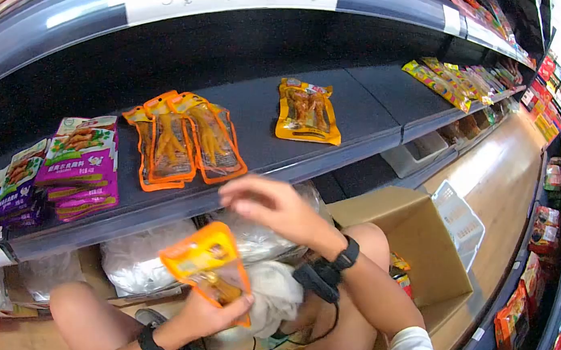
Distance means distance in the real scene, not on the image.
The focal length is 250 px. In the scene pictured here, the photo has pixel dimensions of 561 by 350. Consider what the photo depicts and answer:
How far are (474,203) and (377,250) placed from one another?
117.9cm

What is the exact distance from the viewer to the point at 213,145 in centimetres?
39.6

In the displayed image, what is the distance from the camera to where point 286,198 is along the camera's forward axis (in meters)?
0.29

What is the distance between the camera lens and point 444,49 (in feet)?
3.28

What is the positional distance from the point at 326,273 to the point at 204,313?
0.544 ft

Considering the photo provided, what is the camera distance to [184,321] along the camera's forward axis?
0.25 m

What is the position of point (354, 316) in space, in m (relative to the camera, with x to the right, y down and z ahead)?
(0.115, 0.210, 0.314)

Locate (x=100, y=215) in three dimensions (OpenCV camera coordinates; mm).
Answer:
(-278, 67, 310)

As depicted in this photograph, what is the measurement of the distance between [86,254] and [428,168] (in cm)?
129.2

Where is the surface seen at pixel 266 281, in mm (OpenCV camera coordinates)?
(-15, 129, 279)

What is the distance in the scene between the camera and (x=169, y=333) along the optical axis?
236 mm

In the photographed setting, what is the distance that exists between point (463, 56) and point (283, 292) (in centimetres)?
161.6

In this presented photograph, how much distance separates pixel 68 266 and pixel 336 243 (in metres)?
0.68

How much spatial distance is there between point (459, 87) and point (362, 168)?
0.55m

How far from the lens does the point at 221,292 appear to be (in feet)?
0.89

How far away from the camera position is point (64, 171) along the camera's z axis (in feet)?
0.77

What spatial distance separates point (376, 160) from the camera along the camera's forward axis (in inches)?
34.50

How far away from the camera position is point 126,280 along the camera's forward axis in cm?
45.9
